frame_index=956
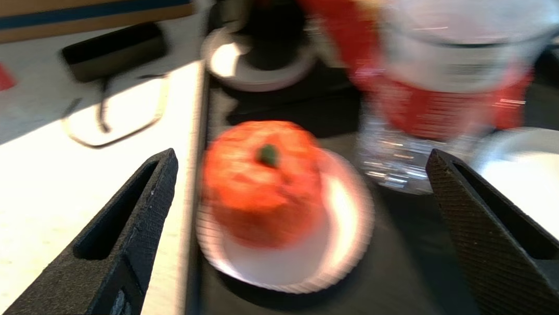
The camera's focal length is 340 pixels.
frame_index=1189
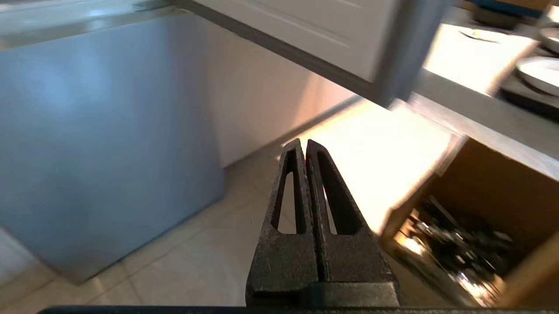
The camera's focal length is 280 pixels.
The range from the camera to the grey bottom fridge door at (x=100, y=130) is 69.0cm.
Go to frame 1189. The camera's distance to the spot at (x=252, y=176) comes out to 138.7cm.
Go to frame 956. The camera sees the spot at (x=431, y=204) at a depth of 22.5cm.
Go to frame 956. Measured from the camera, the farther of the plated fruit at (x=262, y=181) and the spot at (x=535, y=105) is the spot at (x=535, y=105).
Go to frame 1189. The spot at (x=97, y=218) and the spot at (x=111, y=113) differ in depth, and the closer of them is the spot at (x=111, y=113).
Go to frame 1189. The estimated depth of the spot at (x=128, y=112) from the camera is 71.0cm.
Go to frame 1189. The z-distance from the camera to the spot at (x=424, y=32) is 33.9cm.
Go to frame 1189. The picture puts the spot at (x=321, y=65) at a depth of 47.7cm.
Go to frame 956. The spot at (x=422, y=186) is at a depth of 21.9cm.
